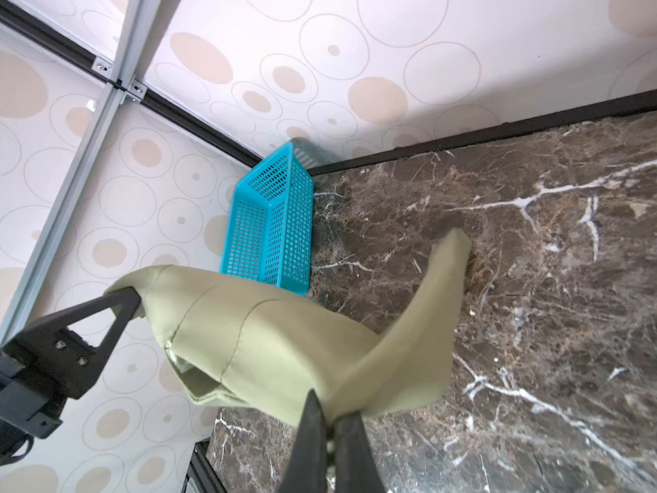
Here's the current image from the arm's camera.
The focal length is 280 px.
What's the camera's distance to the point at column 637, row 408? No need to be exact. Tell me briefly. About 10 inches.
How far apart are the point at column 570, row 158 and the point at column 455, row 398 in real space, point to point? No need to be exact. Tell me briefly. Close to 12 inches.
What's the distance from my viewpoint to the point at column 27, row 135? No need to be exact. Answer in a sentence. The depth is 20 inches.
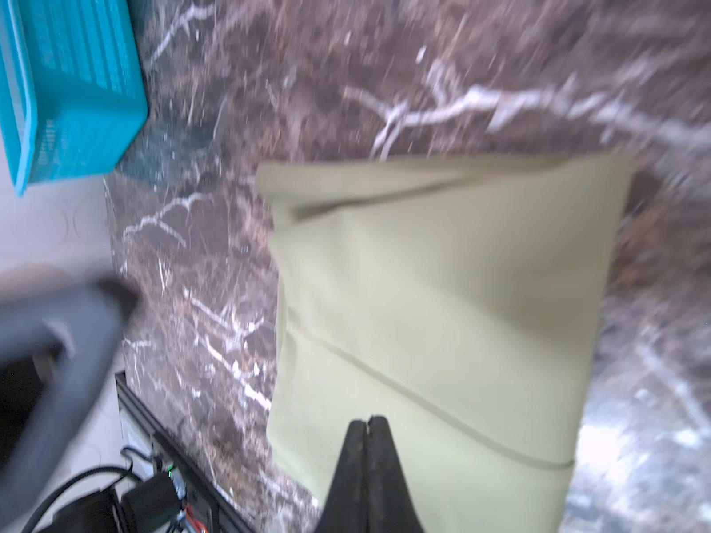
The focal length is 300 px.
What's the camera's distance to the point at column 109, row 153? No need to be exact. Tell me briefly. About 17 inches.
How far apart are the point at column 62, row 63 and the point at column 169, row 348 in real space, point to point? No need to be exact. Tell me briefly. Close to 13 inches.
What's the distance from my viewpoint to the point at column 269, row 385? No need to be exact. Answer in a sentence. The depth is 11 inches.
